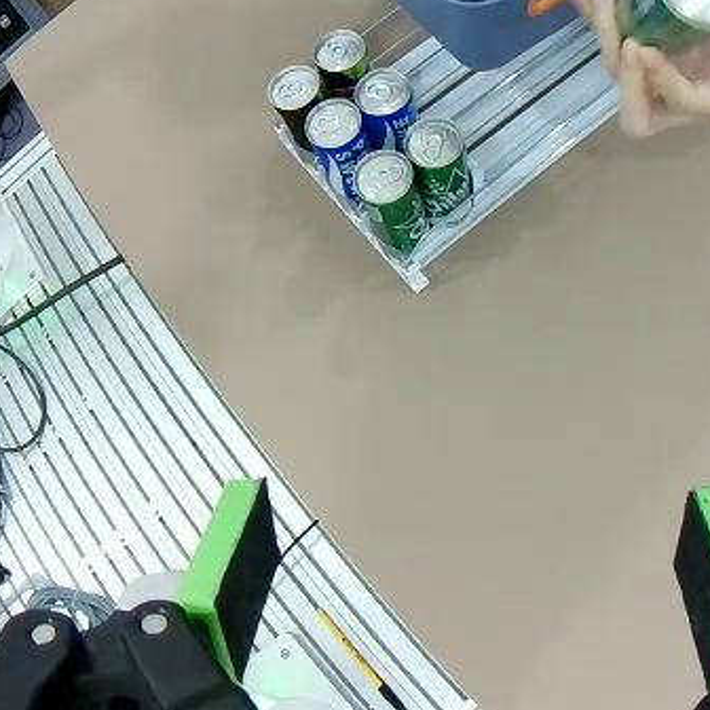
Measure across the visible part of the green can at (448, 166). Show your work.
Actual size: about 4.5 cm
Endpoints: (417, 177), (466, 161)
Apparent size = sqrt((466 - 417)^2 + (177 - 161)^2) = 52 px
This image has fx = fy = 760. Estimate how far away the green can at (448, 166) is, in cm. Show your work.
Depth = focal length * actual size / apparent size = 760 * 4.5 / 52 = 65.8 cm
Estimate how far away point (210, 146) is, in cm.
83.3
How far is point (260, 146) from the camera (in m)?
0.825
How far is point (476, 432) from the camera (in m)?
0.702
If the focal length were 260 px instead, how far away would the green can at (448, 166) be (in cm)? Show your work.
Depth = focal length * actual size / apparent size = 260 * 4.5 / 52 = 22.5 cm
